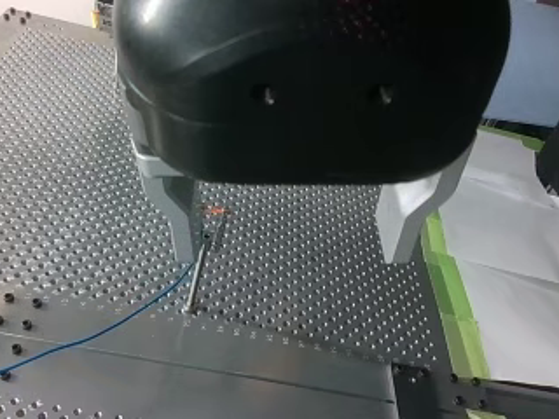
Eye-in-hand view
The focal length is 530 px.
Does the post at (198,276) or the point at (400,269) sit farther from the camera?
The point at (400,269).
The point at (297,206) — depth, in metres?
~0.819 m.
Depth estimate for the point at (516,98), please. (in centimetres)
~123.0 cm.
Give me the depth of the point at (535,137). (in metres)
~1.219 m.
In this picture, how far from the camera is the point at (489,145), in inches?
~44.5 in.
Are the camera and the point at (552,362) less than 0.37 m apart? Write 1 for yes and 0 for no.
0
